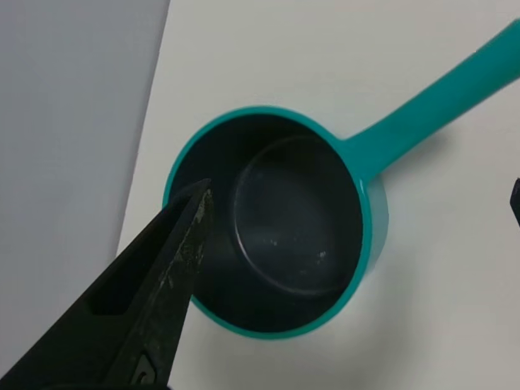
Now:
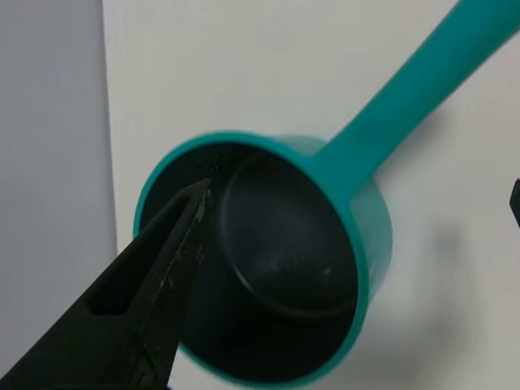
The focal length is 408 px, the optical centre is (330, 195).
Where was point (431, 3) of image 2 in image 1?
[456, 47]
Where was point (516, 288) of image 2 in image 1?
[483, 297]
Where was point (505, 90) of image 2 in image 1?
[503, 128]
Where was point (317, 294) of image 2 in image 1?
[308, 275]
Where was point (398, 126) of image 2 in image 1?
[421, 127]
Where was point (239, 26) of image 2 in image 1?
[290, 31]
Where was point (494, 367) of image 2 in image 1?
[452, 366]
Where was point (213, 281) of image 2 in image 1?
[218, 245]
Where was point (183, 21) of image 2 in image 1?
[241, 16]
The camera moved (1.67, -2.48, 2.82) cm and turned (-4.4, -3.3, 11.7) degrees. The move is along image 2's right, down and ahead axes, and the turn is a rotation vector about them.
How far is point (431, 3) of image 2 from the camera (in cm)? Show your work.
In image 1: (456, 47)
Lens distortion: small
With the camera's turn undone = (456, 47) rotated by (4.4, 3.3, -11.7) degrees = (449, -19)
Parallax in y = -19 - 3 = -22 px
Pixels from centre = -19 - 195 = -214 px
Depth = (focal length · move down - pixels from centre · move ahead) / parallax = (408 · (-2.48) - (-214) · 2.82) / (-22) = (-1011.84 - (-603.48)) / (-22) = -408.36 / (-22) = 18.6 cm
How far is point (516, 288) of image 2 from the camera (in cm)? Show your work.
In image 1: (483, 297)
Lens distortion: small
With the camera's turn undone = (483, 297) rotated by (4.4, 3.3, -11.7) degrees = (523, 231)
Parallax in y = 231 - 288 = -57 px
Pixels from centre = 231 - 195 = 36 px
Depth = (focal length · move down - pixels from centre · move ahead) / parallax = (408 · (-2.48) - 36 · 2.82) / (-57) = (-1011.84 - 101.52) / (-57) = -1113.36 / (-57) = 19.5 cm
